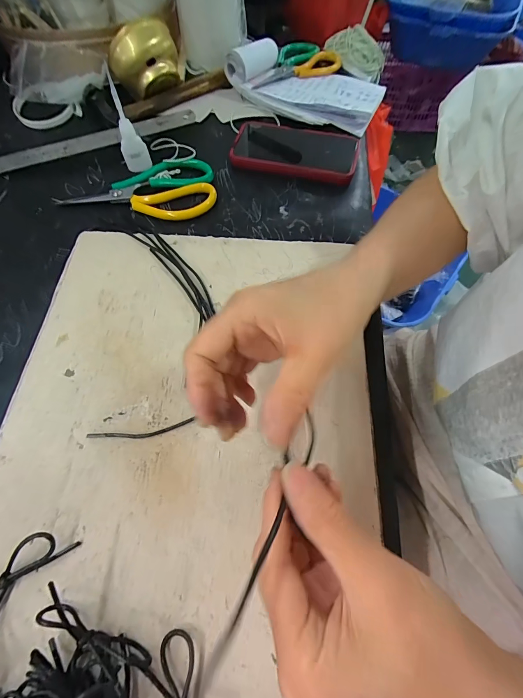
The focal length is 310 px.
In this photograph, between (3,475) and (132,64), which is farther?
(132,64)

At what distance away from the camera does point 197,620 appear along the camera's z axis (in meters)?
0.20

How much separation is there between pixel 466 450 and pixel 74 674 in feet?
1.00

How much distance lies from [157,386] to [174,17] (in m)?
0.61

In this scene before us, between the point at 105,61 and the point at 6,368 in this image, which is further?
the point at 105,61

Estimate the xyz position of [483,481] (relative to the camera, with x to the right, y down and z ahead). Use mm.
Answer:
(174, 104, 246)

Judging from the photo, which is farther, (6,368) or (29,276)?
(29,276)

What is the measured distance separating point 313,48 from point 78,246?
53.8cm

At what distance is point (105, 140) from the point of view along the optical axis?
42.7 cm

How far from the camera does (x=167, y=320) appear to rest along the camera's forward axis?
29.5 centimetres

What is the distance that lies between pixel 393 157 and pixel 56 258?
74.26 inches

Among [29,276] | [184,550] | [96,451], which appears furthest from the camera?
[29,276]

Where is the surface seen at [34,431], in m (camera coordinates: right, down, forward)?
(-0.180, 0.065, 0.249)

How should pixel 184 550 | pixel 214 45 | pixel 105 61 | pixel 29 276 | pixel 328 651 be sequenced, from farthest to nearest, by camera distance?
1. pixel 214 45
2. pixel 105 61
3. pixel 29 276
4. pixel 184 550
5. pixel 328 651

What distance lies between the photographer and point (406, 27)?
4.718ft

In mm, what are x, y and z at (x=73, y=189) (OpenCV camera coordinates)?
(-243, -205, 405)

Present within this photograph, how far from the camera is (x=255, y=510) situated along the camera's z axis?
0.732ft

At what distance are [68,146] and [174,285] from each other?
0.29 m

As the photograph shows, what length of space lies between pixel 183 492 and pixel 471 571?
28.4 centimetres

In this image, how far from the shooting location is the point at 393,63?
1.69 metres

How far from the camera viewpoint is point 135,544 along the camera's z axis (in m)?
0.22

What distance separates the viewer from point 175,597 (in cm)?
20.4

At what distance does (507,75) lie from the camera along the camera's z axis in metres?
0.24
